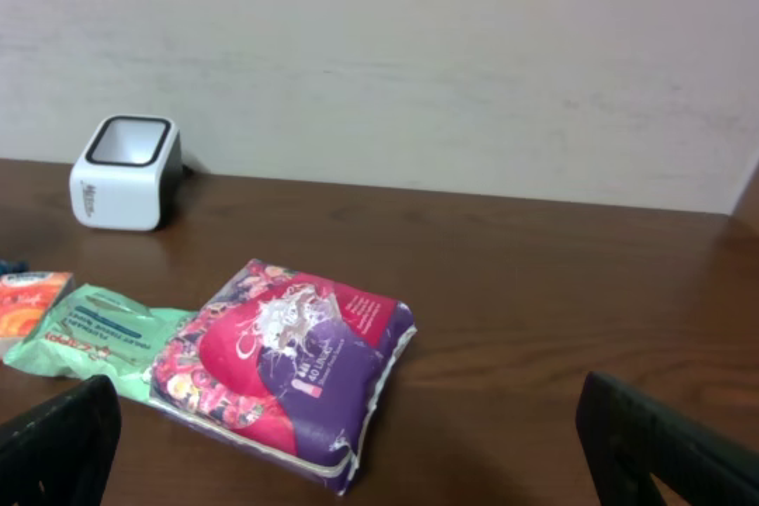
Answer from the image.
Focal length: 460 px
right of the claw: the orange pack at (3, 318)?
No.
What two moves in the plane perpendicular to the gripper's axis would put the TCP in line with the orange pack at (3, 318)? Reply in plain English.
To line the gripper up with the orange pack at (3, 318) in its own frame, it should move 22.8 centimeters to the left and 9.5 centimeters down.
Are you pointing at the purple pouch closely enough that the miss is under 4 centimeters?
No.
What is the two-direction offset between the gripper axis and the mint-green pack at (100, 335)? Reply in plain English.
In the gripper frame, pointing the fingers straight at the mint-green pack at (100, 335) calls for a shift of 15.9 centimeters to the left and 10.2 centimeters down.
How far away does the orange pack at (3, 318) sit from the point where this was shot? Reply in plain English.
It's roughly 30.3 centimeters from the lens.
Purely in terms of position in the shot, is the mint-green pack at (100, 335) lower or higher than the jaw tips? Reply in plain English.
In the shot, the mint-green pack at (100, 335) appears higher than the jaw tips.
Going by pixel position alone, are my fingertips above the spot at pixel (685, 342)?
No.
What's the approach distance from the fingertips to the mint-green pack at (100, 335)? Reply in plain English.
The mint-green pack at (100, 335): 17.4 centimeters.
